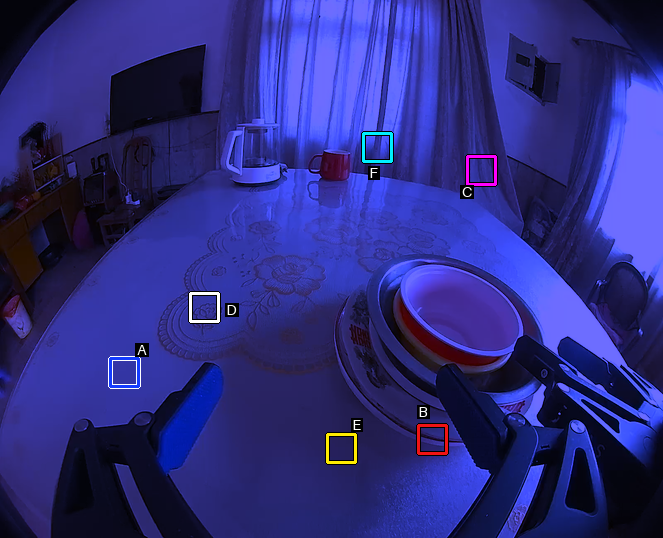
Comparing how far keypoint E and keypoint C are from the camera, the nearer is keypoint E.
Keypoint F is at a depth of 1597 millimetres.
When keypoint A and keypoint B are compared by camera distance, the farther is keypoint A.
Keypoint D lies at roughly 250 millimetres from the camera.
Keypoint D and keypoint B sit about 243 millimetres from each other.
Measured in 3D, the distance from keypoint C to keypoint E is 1986 millimetres.
